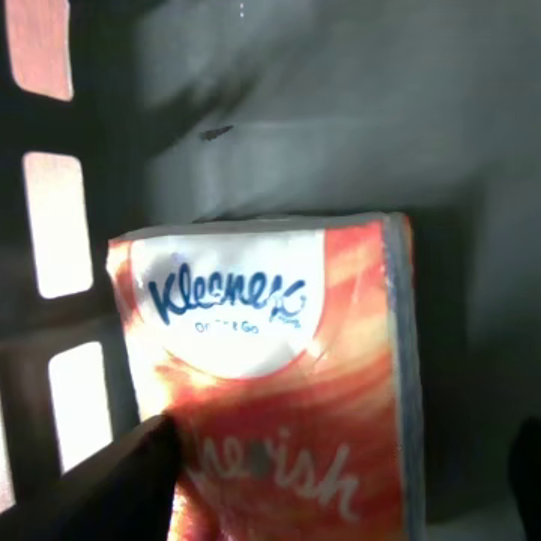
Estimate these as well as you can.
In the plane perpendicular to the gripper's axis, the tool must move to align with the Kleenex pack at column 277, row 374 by 0.9 cm to the left and 2.4 cm up.
